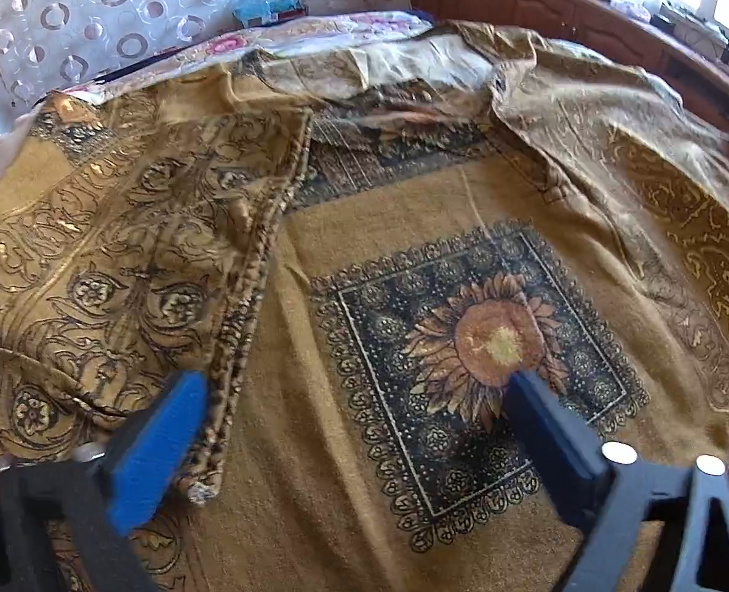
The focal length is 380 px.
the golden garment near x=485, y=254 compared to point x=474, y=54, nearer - the golden garment near x=485, y=254
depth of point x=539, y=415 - 9 centimetres
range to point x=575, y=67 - 25 centimetres
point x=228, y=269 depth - 14 centimetres
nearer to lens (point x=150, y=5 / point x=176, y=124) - point x=176, y=124
